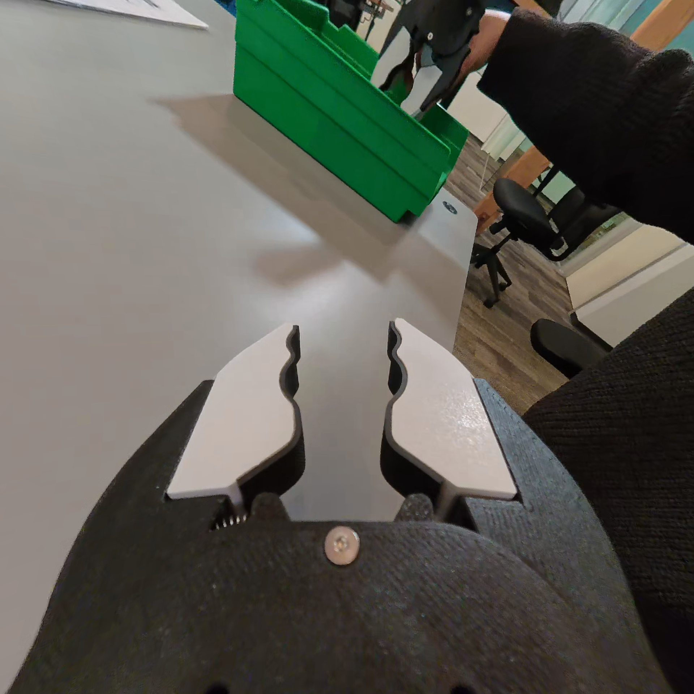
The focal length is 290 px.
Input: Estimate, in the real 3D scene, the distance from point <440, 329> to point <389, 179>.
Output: It's about 19.6 cm.
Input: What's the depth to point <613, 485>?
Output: 19.9 cm, roughly.
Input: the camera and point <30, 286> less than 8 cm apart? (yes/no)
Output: no
